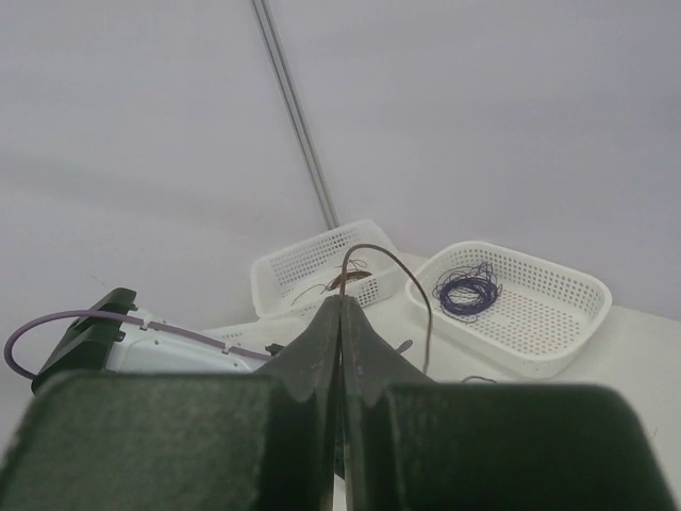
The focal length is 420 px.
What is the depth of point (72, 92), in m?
0.721
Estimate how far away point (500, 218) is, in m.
0.888
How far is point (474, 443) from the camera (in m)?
0.031
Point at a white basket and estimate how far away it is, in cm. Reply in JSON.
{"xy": [549, 308], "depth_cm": 85.5}
